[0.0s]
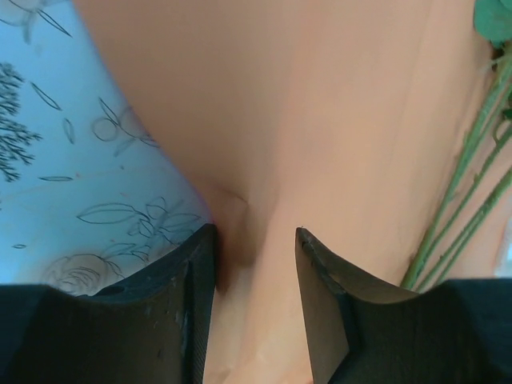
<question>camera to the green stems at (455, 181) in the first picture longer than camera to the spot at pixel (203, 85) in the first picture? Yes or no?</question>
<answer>Yes.</answer>
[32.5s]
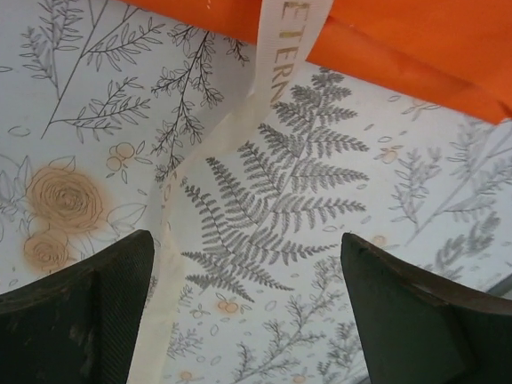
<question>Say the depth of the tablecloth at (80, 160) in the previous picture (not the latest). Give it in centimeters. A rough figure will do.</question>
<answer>Roughly 11 cm.</answer>
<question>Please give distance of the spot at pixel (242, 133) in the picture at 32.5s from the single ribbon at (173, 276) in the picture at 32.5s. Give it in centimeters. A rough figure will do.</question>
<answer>Roughly 10 cm.</answer>
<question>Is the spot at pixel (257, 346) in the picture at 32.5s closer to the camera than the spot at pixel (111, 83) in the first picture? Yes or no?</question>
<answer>No.</answer>
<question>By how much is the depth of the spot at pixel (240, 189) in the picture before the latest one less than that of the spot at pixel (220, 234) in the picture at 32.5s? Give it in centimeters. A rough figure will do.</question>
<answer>6 cm.</answer>
